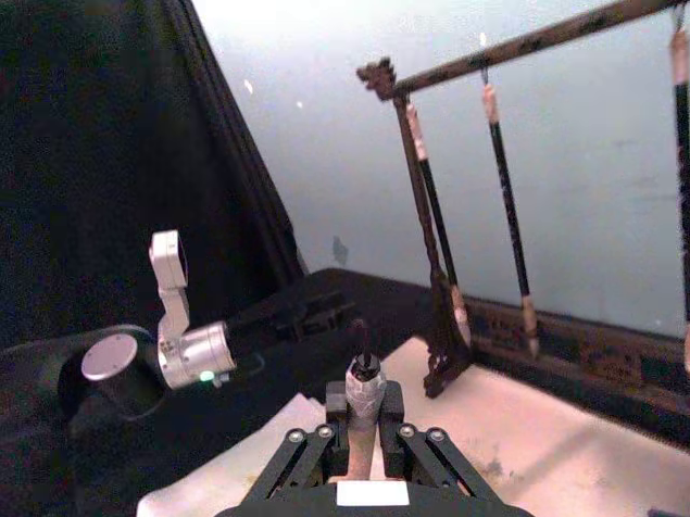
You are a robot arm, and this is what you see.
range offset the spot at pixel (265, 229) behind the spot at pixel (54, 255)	0.252m
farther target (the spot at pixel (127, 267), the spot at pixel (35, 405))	The spot at pixel (127, 267)
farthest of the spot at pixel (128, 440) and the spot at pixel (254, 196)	The spot at pixel (254, 196)
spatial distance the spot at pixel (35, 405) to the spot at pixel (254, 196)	0.727m
